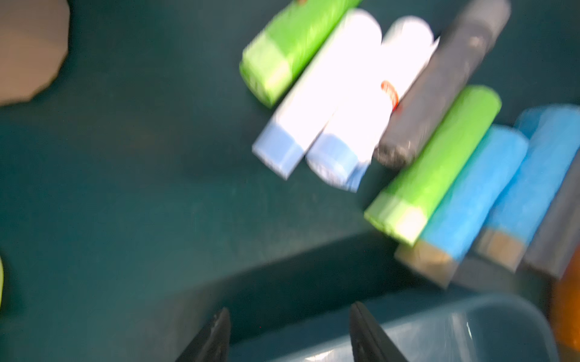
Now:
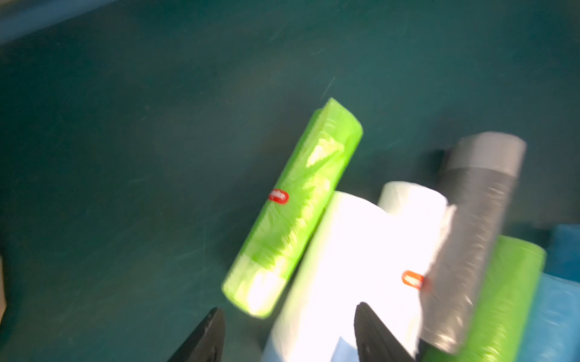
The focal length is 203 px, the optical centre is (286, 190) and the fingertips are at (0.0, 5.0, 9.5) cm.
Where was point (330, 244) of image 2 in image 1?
[333, 49]
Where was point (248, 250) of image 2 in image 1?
[270, 30]
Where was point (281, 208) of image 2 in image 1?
[301, 8]
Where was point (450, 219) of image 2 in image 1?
[431, 54]
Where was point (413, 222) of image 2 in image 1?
[402, 49]
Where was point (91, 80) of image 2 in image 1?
out of view
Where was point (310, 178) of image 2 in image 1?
out of view
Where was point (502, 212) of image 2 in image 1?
[476, 59]
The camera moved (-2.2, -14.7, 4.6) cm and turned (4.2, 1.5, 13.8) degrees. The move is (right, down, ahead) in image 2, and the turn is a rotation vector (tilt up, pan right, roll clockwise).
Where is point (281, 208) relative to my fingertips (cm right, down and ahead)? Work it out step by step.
Same point in image 1: (301, 8)
Lens distortion: small
Corrected for the turn = (301, 8) rotated by (-4.2, -1.5, -13.8) degrees = (255, 35)
Parallax in y = 35 − 208 = -173 px
Pixels from centre = 35 − 190 = -155 px
Depth = (focal length × move down − pixels from centre × move ahead) ÷ parallax = (203 × (-14.7) − (-155) × 4.6) ÷ (-173) = (-2984.1 − (-713)) ÷ (-173) = -2271.1 ÷ (-173) = 13.1 cm
Right of the camera = (x − centre x) × depth ÷ focal length = (281 − 286) × 13.1 ÷ 203 = -0.3 cm
Down from the camera = (y − centre y) × depth ÷ focal length = (208 − 190) × 13.1 ÷ 203 = 1.2 cm
Offset = (right, down, depth) − fingertips = (-0.3, 1.2, 13.1) − (0.0, 5.0, 9.5) = (-0.3, -3.8, 3.6) cm
Between the fingers? no
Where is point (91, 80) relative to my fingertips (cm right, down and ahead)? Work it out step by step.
Same point in image 1: out of view, so can't triangulate
Estimated depth ≈ 17.4 cm
Right of the camera ≈ -16.8 cm
Down from the camera ≈ -8.8 cm
Offset = (right, down, depth) − fingertips = (-16.8, -8.8, 17.4) − (0.0, 5.0, 9.5) = (-16.8, -13.8, 7.9) cm
Between the fingers? no
